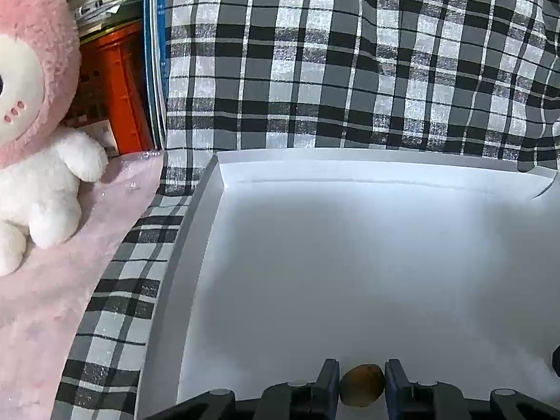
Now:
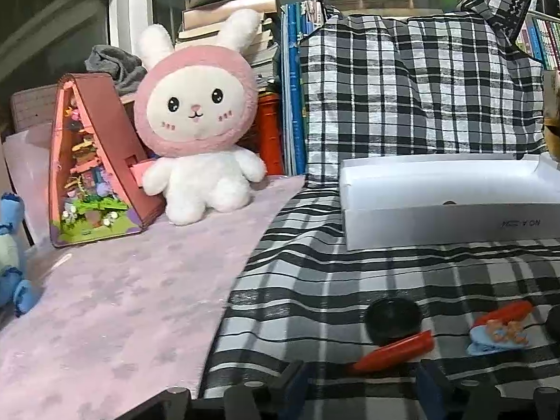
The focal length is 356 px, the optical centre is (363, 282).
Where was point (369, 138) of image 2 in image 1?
[268, 108]
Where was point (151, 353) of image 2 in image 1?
out of view
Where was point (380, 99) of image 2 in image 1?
[298, 35]
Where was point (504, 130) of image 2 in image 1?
[511, 112]
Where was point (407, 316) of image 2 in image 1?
out of view
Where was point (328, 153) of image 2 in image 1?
[198, 132]
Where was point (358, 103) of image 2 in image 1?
[256, 42]
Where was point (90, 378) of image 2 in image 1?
out of view
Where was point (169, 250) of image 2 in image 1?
out of view
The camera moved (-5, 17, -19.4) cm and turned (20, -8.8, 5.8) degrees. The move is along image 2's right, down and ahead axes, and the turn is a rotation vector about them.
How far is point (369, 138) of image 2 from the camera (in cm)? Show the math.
In image 1: (268, 108)
Lens distortion: too large to triangulate
Depth ≈ 48.4 cm
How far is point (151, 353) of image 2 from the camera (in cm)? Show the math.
In image 1: out of view, so can't triangulate
Depth ≈ 19.6 cm
